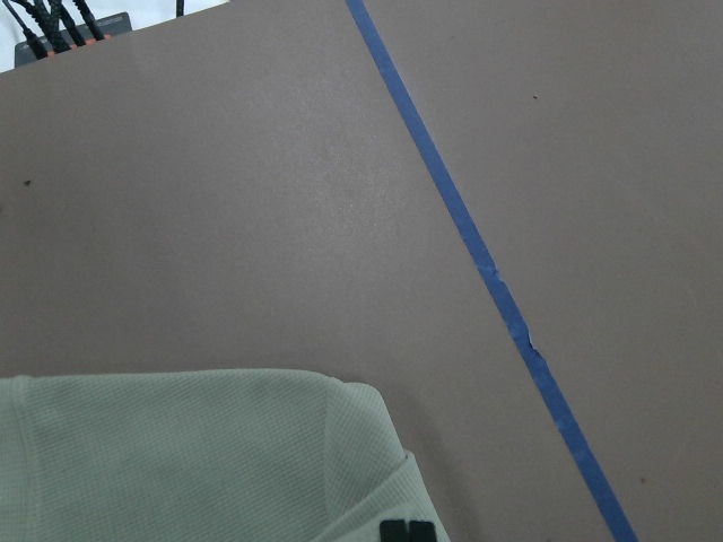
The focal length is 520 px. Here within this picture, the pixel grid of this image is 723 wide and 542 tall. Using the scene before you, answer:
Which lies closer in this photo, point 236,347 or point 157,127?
point 236,347

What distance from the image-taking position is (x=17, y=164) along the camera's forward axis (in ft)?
0.963

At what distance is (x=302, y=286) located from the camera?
27.5cm

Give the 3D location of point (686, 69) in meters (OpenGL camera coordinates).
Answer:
(0.203, 0.126, -0.327)

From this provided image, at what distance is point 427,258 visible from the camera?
0.925 ft

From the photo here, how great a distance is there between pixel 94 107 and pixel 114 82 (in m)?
0.020

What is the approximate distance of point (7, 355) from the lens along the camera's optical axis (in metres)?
0.260

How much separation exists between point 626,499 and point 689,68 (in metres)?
0.262

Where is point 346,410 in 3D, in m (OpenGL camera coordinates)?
(-0.008, -0.066, -0.244)

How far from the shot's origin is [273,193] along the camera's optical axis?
0.292 meters

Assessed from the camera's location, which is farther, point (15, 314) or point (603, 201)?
point (603, 201)

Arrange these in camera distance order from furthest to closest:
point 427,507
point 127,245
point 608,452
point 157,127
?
point 157,127
point 127,245
point 608,452
point 427,507

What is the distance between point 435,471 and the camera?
0.814ft

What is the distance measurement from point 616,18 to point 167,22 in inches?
11.31

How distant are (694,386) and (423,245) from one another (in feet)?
0.508

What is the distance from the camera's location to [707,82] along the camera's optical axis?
1.063 ft

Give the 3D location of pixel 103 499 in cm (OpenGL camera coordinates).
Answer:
(-11.9, -10.6, -23.9)

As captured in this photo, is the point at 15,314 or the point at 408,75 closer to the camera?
the point at 15,314

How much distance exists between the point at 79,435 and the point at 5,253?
0.108 meters

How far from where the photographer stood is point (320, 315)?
0.271m

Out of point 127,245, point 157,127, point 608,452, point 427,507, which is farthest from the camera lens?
point 157,127

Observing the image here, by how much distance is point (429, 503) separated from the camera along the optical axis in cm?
22.8

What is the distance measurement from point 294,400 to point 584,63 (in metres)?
0.268
